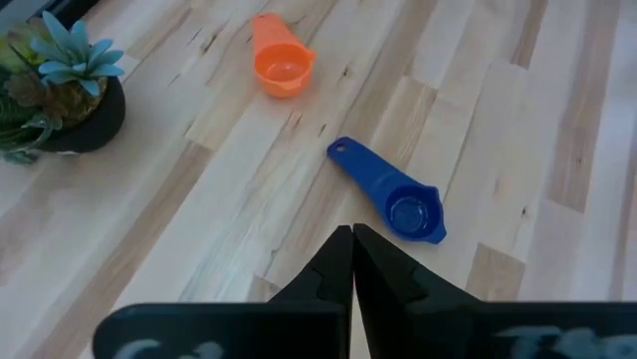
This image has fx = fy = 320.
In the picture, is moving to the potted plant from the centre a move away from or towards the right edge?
away from
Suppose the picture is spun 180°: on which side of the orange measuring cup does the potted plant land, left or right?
right
